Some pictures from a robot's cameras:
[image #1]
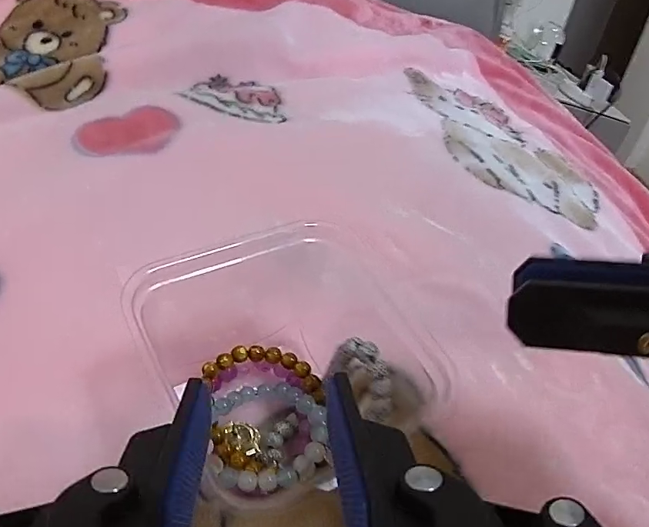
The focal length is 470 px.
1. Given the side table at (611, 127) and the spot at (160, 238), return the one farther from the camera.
side table at (611, 127)
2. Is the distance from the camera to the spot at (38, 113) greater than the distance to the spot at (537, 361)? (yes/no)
Yes
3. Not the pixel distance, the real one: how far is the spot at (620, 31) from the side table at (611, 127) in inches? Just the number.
120.6
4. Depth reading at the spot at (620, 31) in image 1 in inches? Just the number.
120.6
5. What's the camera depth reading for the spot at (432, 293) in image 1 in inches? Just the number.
11.2
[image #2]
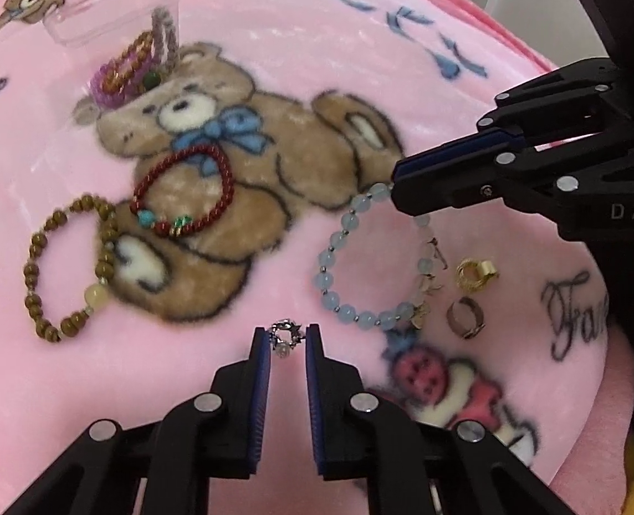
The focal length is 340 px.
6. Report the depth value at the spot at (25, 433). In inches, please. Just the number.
3.7
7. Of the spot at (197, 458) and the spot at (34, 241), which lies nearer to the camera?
spot at (197, 458)
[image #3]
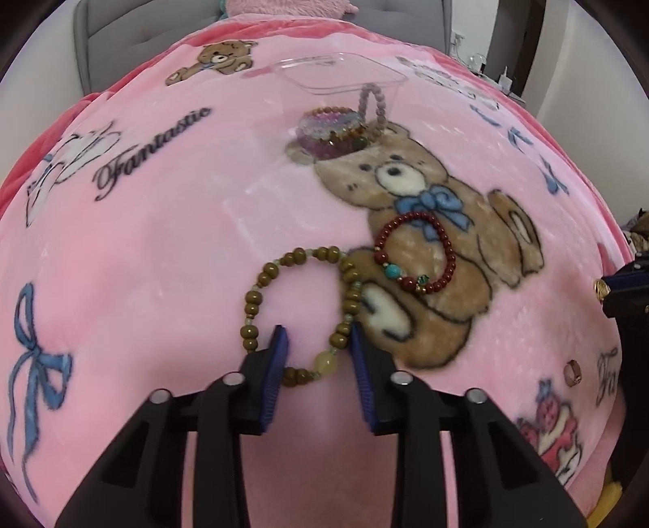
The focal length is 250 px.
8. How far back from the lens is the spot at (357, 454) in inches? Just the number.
3.5
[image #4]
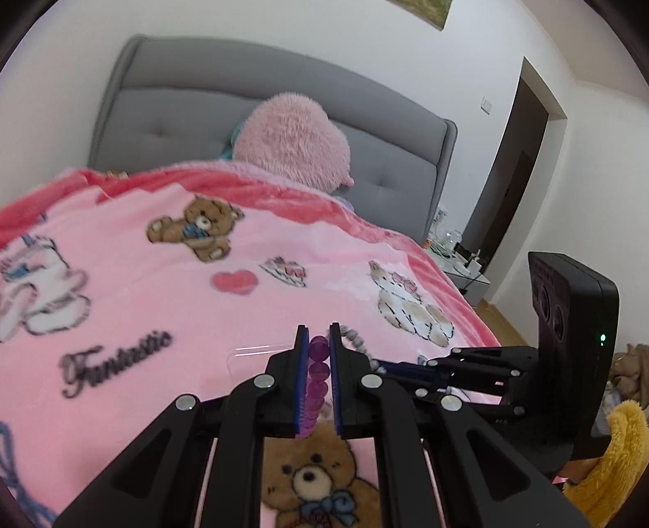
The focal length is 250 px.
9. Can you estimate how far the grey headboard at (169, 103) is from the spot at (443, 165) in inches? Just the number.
47.2
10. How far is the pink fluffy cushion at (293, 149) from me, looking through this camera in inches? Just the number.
28.3
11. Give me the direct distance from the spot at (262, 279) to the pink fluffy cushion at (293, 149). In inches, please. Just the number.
18.7
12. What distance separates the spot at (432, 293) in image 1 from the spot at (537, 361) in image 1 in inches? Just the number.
3.1
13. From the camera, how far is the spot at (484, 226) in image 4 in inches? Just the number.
138.9
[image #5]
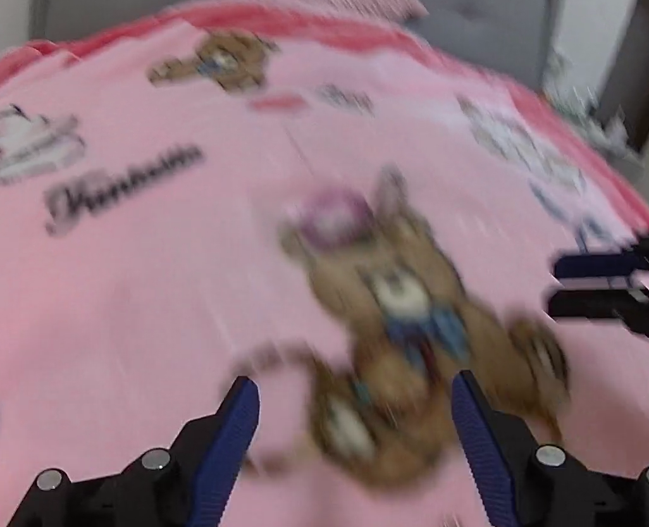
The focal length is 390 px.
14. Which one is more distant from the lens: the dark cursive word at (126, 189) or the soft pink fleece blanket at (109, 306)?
dark cursive word
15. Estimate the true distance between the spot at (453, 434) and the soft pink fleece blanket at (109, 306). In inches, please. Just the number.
8.8
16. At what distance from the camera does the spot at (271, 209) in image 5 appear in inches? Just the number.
12.7
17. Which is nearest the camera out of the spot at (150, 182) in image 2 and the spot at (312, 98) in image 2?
spot at (150, 182) in image 2
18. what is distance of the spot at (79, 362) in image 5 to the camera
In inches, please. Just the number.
7.5
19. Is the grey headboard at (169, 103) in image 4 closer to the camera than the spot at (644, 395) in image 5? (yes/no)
No
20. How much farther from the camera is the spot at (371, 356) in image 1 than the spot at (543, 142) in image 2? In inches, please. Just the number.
4.8
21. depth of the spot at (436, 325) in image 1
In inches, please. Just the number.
10.5
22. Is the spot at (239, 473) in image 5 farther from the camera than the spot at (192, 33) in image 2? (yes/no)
No
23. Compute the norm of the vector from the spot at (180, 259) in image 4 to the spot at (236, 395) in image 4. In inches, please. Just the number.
15.6
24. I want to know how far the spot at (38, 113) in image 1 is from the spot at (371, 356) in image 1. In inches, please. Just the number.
12.1
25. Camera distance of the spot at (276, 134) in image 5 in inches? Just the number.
16.1
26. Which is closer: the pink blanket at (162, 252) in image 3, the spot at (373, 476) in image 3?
spot at (373, 476) in image 3
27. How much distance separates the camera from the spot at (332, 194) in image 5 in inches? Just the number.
13.9
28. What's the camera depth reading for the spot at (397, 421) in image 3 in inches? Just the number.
2.5
